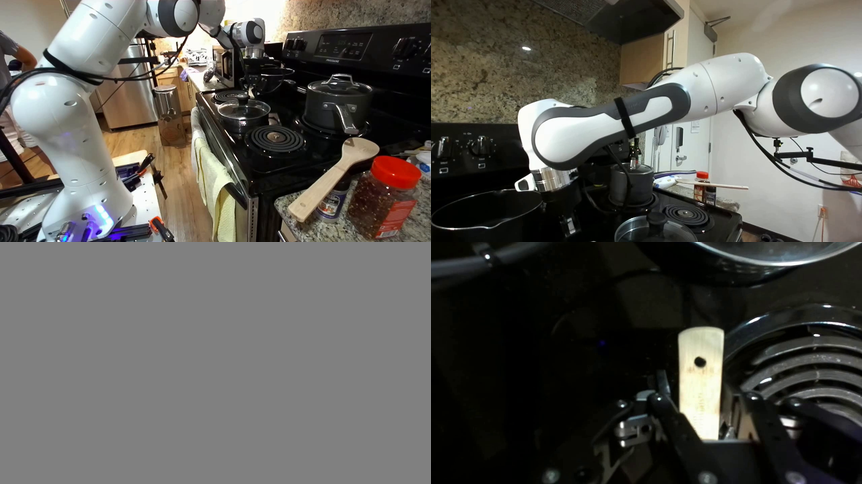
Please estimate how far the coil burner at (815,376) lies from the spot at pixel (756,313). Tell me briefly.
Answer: ~59 millimeters
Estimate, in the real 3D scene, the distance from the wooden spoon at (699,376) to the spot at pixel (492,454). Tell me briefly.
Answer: Around 154 millimeters, point to point.
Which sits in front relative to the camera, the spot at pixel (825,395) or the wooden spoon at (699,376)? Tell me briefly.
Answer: The wooden spoon at (699,376), I think.
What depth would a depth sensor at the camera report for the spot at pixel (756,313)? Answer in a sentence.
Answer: That's 178 millimeters.
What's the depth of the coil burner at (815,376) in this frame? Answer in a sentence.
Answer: I'd say 171 millimeters.
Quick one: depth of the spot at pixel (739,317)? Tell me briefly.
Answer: Roughly 177 millimeters from the viewpoint.
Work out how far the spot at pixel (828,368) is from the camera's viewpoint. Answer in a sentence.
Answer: I'd say 174 millimeters.
